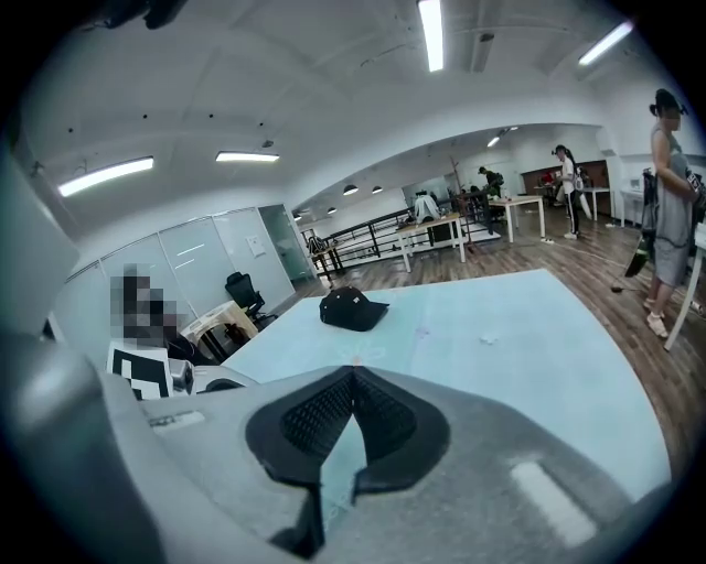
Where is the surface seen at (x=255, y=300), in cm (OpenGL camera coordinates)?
(-182.7, -30.9, -276.2)

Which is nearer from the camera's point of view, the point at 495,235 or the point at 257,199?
the point at 495,235

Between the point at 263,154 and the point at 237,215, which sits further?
the point at 237,215

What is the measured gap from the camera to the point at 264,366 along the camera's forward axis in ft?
1.62

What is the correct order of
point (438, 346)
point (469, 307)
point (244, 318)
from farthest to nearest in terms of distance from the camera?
point (244, 318)
point (469, 307)
point (438, 346)

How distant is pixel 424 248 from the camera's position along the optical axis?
11.329ft

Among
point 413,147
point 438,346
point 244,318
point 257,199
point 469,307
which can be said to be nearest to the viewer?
point 438,346

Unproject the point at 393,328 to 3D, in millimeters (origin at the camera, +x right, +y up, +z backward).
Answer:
(110, -134, -472)

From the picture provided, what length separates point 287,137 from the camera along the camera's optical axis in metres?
2.77

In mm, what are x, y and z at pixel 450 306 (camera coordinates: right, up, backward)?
(286, -71, -460)

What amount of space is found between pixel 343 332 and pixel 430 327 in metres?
0.28

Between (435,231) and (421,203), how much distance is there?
141.8 centimetres

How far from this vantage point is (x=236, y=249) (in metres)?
2.93

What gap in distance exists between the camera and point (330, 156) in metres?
3.19

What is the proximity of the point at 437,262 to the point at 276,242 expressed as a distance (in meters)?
4.01

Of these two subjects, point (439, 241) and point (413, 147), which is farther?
point (439, 241)

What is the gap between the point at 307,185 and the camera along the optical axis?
3725 mm

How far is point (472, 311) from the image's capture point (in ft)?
1.32

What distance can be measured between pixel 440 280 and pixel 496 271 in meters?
0.75

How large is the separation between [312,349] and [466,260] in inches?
106.09

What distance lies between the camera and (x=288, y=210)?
4.12m

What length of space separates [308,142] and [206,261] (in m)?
3.37

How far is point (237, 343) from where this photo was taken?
7.734 ft
